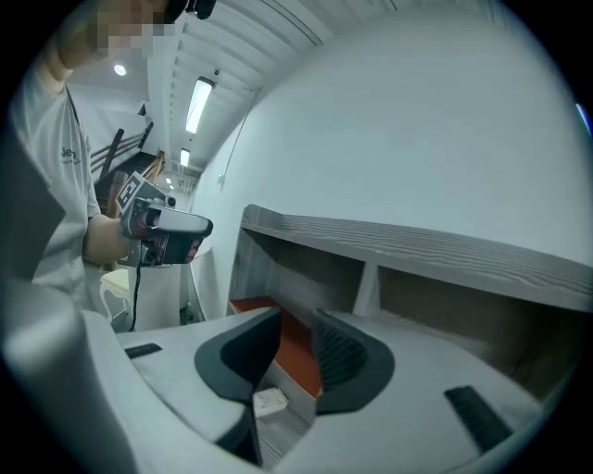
What's the depth of the spot at pixel [207, 318] in this frame, in centimetres?
About 102.3 cm from the camera.
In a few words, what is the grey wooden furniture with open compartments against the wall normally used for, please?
Storing and displaying things
Farther one, the red book at [297, 360] or the spot at pixel [272, 168]?
My answer is the spot at pixel [272, 168].
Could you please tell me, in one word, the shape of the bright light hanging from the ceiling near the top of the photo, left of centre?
Rectangular
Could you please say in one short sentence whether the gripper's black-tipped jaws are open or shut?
The gripper's jaws are open.
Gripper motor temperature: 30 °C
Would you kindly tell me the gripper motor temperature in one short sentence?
The gripper motor temperature is 30 °C.
